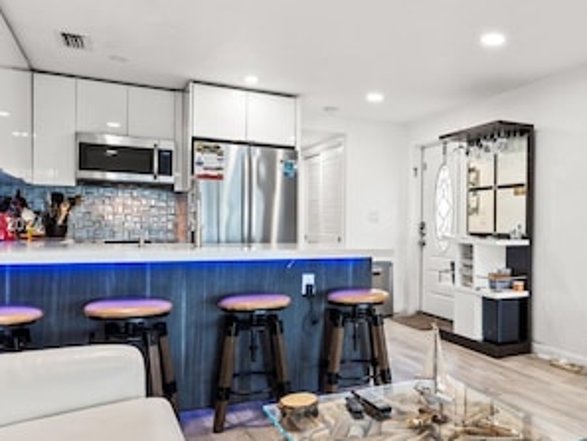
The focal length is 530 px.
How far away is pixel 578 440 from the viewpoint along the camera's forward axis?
1.48 m

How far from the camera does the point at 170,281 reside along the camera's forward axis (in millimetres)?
3286

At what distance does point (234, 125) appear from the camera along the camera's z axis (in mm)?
5299

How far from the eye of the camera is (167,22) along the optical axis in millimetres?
3779

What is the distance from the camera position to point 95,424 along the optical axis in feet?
6.43

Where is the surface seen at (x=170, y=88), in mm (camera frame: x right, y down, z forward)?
(-1088, -1266, 5559)

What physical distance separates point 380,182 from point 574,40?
3.42m

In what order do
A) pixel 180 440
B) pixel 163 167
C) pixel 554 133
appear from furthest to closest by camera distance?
pixel 163 167 > pixel 554 133 > pixel 180 440

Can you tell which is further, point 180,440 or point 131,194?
point 131,194

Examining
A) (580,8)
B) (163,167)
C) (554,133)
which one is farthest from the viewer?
(163,167)

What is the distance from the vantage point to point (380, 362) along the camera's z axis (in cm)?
326

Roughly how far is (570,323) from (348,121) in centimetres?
360

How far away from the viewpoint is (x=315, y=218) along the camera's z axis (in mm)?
7317

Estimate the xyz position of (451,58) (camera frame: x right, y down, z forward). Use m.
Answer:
(1.23, -1.26, 3.98)

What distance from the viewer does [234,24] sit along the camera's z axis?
12.1 feet

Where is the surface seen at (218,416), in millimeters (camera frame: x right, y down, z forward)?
(-370, 1064, 3071)

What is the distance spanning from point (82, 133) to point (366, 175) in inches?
117

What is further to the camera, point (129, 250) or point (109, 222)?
point (109, 222)

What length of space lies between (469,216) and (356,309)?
2.50 m

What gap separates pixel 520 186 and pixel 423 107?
5.38 feet

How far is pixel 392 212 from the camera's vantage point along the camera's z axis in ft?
21.8

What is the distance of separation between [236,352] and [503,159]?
3024 mm

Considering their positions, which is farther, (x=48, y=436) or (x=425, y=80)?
(x=425, y=80)
